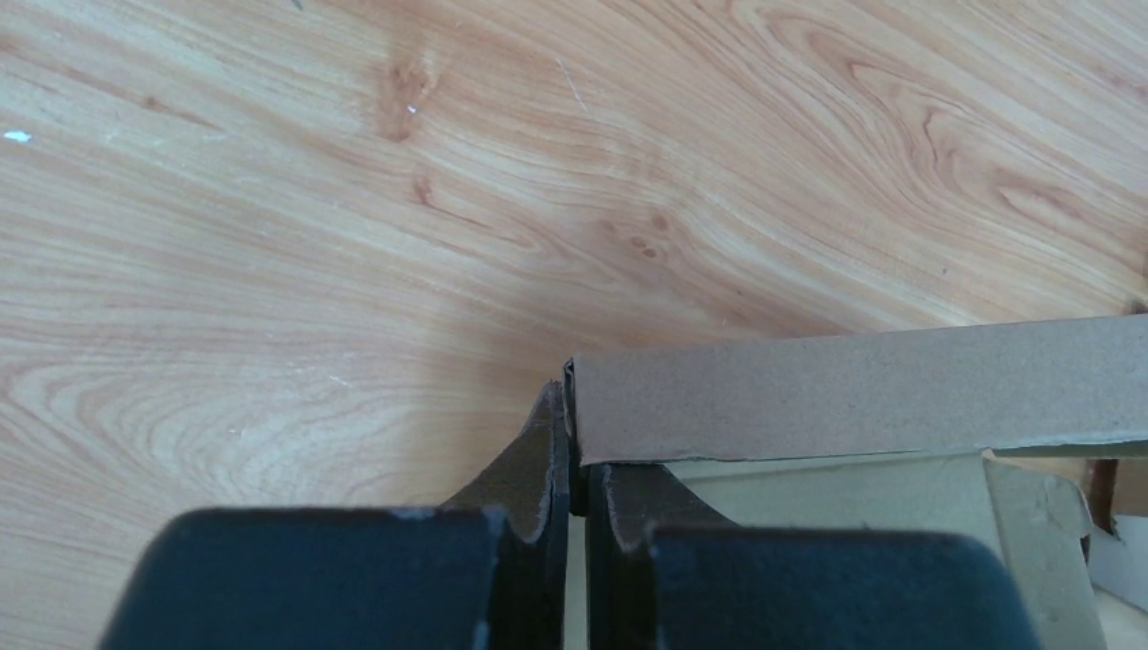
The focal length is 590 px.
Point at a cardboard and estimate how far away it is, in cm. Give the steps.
Position in the image: (1026, 385)
Endpoints: (858, 336), (866, 453)
Apparent size = sqrt((866 - 858)^2 + (453 - 336)^2) = 117 px
Physical size ≈ 2.0 cm
Distance from the camera = focal length * physical size / apparent size = 590 * 2.0 / 117 = 10.1 cm
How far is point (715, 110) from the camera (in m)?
0.21
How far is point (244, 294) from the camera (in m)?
0.16
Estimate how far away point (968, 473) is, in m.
0.18
